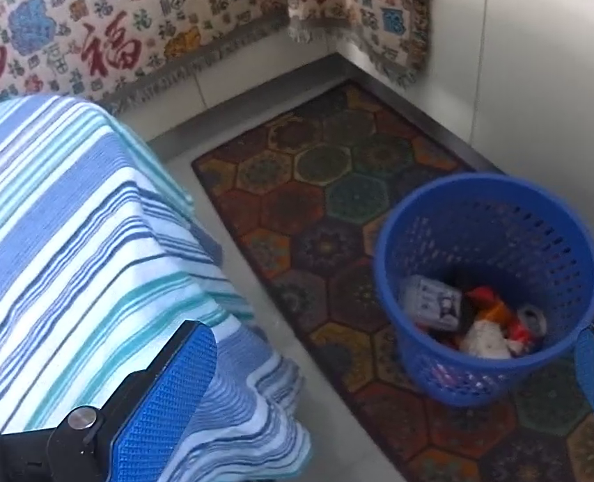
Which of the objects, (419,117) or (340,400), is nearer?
(340,400)

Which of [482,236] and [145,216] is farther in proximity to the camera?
[482,236]

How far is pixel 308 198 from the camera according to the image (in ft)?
2.731

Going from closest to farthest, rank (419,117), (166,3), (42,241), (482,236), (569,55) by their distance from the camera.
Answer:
(42,241), (569,55), (482,236), (166,3), (419,117)

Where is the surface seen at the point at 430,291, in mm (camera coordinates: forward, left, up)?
(542, -173, -69)

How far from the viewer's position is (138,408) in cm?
7.9

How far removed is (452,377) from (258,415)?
0.230 metres

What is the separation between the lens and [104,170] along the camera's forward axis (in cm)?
27.5

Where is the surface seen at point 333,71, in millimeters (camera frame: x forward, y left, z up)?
(1018, -80, 425)

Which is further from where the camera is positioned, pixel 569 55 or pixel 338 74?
pixel 338 74

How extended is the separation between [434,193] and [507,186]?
89 mm

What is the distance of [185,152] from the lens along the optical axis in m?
0.971

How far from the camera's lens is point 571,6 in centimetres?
37.0

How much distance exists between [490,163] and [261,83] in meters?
0.531

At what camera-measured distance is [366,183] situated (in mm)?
824

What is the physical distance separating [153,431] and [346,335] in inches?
23.05

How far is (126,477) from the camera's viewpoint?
0.226 ft

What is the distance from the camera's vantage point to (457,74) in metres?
0.632

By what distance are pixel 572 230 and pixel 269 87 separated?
2.498ft

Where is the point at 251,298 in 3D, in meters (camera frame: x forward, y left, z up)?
(0.724, 0.080, -0.098)

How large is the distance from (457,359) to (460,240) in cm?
23.5

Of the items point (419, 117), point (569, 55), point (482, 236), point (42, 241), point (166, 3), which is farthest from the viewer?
point (419, 117)

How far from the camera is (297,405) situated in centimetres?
60.0
